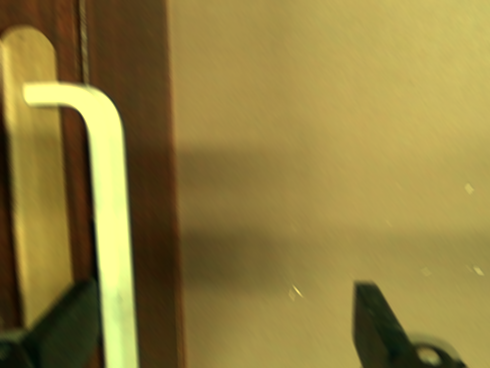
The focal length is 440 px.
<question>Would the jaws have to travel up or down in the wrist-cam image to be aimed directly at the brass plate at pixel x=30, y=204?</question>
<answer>Up.</answer>
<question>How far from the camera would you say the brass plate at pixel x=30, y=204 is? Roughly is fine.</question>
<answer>16 cm.</answer>
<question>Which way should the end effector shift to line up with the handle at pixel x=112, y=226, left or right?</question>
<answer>Left.</answer>
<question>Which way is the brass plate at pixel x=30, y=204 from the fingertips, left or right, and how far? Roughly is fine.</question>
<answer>Left by 7 cm.</answer>
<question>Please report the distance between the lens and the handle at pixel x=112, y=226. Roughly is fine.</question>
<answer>15 cm.</answer>
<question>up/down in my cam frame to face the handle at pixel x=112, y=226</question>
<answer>Up.</answer>
